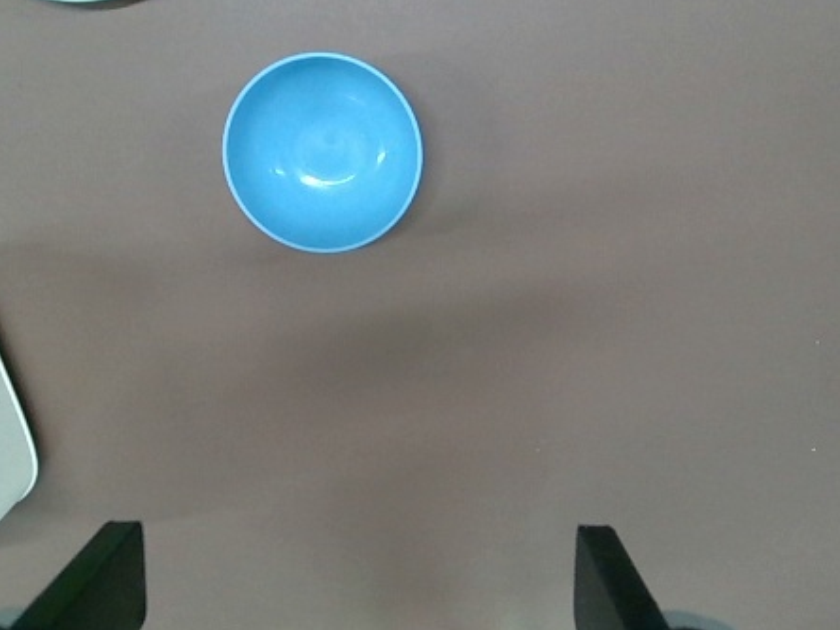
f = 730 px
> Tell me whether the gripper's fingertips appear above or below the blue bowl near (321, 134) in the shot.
below
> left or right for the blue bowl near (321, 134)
left
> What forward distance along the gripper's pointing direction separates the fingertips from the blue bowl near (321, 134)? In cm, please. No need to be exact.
approximately 37 cm
